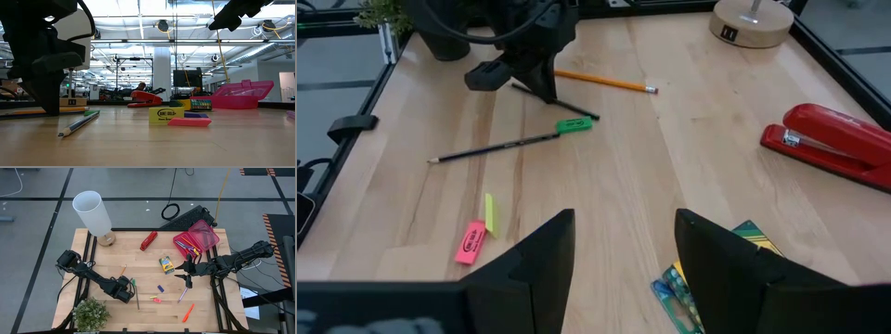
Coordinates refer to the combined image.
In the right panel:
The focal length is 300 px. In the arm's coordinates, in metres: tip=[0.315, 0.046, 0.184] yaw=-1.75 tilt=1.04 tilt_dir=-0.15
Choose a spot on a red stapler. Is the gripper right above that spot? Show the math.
Red stapler: at (834, 139)
Spot straight below the gripper: (618, 330)
Gap right in the image ≈ 0.254 m
Gap up in the image ≈ 0.182 m
Image right, in the arm's axes = (cos(yaw), sin(yaw)) = (cos(-1.75), sin(-1.75)) = (-0.178, -0.984)
Image up, in the arm's axes = (-sin(yaw), cos(yaw)) = (0.984, -0.178)
Move = gap right · image right + gap up · image up = 0.254 · (-0.178, -0.984) + 0.182 · (0.984, -0.178) = (0.134, -0.282) m
Target = tip + move = (0.315, 0.046) + (0.134, -0.282) = (0.449, -0.236) m
Length of the move = √(0.134² + (-0.282)²) = 0.312 m
Lined up (within 0.02 m)? 0.312 ≥ 0.02, so no
